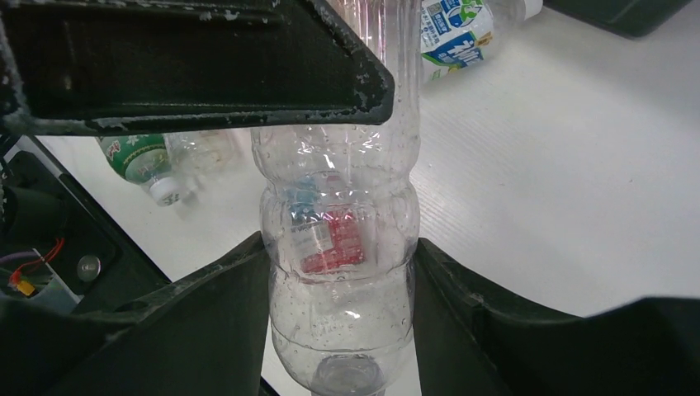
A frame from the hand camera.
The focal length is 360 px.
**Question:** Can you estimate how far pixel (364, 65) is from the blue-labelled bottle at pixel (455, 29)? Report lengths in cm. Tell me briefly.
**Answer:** My estimate is 28.0 centimeters.

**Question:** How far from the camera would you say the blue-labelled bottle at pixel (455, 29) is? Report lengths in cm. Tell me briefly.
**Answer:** Estimated at 32.1 centimeters.

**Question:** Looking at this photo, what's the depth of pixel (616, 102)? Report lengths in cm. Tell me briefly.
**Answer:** About 34.7 centimeters.

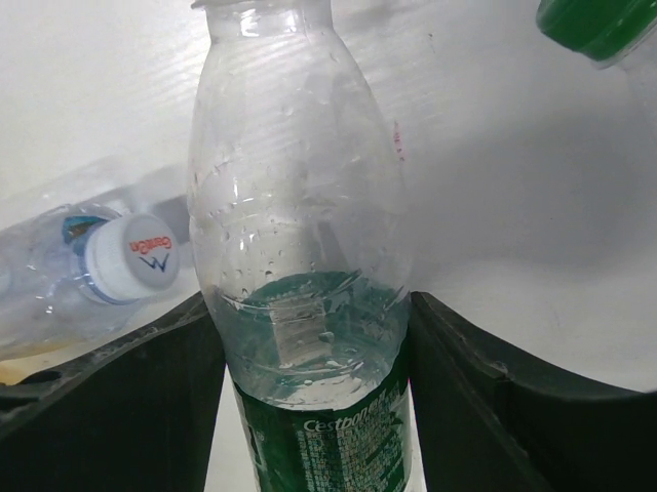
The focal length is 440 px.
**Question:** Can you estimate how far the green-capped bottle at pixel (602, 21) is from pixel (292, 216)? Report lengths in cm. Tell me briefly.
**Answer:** My estimate is 8.0 centimeters.

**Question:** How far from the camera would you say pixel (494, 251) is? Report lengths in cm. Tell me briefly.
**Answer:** Estimated at 16.4 centimeters.

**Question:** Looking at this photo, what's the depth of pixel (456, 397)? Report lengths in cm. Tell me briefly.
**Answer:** About 9.5 centimeters.

